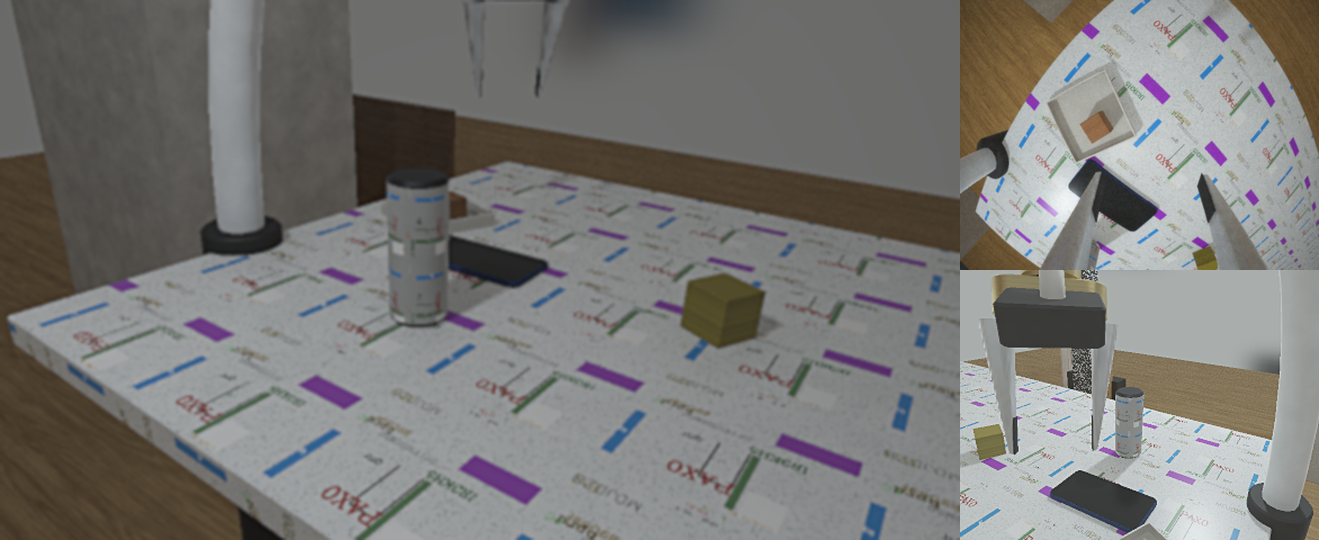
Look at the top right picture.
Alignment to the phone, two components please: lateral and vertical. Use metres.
0.053 meters to the left / 0.157 meters down
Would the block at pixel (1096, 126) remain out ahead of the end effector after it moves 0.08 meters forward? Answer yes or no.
yes
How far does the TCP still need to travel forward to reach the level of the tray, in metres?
roughly 0.163 meters
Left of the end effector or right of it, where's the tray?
left
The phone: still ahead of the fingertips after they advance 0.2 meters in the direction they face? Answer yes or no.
no
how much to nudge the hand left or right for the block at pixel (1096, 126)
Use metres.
0.070 meters to the left
